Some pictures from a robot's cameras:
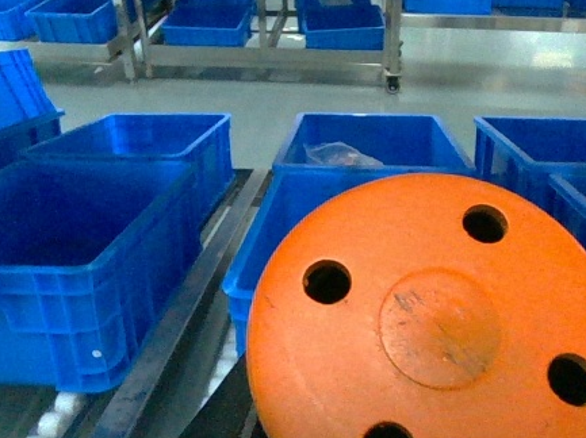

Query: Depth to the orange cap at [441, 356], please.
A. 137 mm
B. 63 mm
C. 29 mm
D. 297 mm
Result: B.
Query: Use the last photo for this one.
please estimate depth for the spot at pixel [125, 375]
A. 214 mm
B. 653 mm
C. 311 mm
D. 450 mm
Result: B.
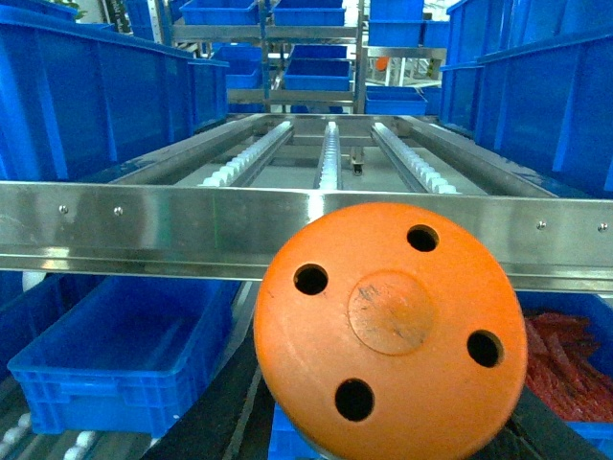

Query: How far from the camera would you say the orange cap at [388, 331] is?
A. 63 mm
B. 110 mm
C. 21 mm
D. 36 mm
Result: A.
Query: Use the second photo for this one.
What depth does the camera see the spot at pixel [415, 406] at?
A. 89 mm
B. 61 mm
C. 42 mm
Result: B.
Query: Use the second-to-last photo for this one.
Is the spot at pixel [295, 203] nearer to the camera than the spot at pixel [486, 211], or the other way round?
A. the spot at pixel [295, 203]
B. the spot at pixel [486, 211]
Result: B.
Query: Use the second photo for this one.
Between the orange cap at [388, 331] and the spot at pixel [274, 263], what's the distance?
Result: 24 mm
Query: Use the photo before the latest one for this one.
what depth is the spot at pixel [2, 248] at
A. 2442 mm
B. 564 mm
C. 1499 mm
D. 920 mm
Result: D.
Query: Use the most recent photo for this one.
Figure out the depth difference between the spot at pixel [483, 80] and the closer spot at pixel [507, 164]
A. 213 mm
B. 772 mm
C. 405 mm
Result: A.
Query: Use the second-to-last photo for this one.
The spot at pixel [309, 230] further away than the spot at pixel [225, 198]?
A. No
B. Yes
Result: A.
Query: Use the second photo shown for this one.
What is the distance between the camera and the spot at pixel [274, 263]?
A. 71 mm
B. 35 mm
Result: A.
